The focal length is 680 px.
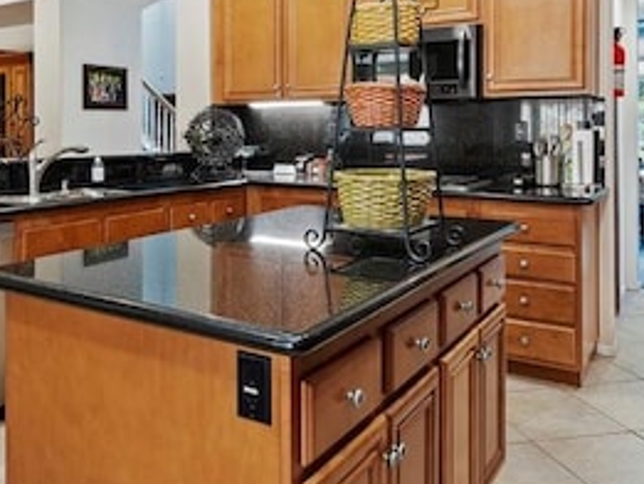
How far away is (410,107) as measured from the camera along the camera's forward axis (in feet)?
5.46

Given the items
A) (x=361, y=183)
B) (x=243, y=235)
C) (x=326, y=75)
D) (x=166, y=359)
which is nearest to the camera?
(x=166, y=359)

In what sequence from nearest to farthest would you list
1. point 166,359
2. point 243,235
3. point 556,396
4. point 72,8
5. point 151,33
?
point 166,359 < point 243,235 < point 556,396 < point 72,8 < point 151,33

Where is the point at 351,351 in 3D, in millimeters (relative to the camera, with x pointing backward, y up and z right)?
(-1381, -201, 50)

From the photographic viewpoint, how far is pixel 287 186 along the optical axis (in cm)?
434

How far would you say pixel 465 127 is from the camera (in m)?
4.43

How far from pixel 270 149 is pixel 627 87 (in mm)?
2616

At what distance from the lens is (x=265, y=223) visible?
2375 mm

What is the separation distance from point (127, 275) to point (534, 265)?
253 centimetres

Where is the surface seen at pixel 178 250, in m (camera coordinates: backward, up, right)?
(-1.88, -0.02, -0.40)

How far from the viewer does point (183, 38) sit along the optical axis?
4922mm

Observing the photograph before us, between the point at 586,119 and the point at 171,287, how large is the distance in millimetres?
3240

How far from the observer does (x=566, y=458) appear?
2905 mm

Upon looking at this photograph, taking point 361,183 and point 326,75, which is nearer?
point 361,183

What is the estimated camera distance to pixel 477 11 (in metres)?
3.85

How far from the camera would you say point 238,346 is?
4.10 feet

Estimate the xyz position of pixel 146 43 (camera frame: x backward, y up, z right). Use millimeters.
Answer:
(-9014, 2771, -2447)

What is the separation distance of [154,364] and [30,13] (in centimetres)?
621

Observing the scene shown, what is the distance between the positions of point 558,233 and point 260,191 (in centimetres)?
188

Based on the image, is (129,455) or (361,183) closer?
(129,455)

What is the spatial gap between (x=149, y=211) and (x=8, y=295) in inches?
90.0

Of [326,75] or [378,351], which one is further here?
[326,75]

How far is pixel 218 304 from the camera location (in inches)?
52.5
